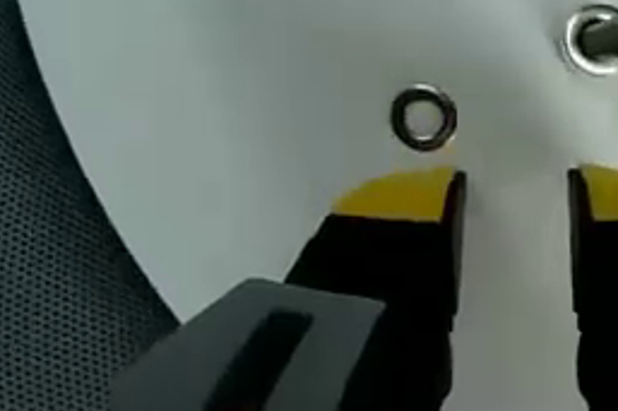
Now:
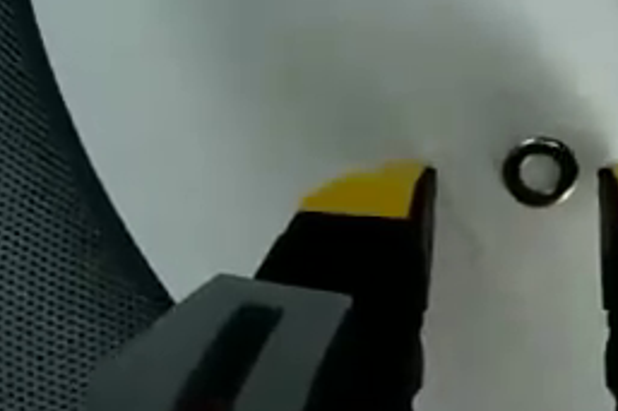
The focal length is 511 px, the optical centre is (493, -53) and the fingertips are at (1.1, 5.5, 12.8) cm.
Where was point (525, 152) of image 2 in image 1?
[407, 98]
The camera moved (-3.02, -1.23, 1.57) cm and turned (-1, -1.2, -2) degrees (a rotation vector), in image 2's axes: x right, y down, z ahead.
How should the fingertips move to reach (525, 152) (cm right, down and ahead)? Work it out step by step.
In image 1: (407, 98)
Lens distortion: small
Without the rotation = (407, 98) rotated by (1, 1.2, 2) degrees = (413, 85)
Disparity in x = 413 - 525 = -112 px
Pixels from centre = 413 - 493 = -80 px
Depth = (focal length * move right - pixels from centre * move ahead) / disparity = (511 * (-3.02) - (-80) * 1.57) / (-112) = (-1543.22 - (-125.6)) / (-112) = -1417.62 / (-112) = 12.7 cm
Right of the camera: about 0.8 cm
Down from the camera: about 5.4 cm
From the fingertips = (right, down, depth) - fingertips = (0.8, 5.4, 12.7) - (1.1, 5.5, 12.8) = (-0.3, -0.1, -0.1) cm
Would closing now pinch that exact spot? yes
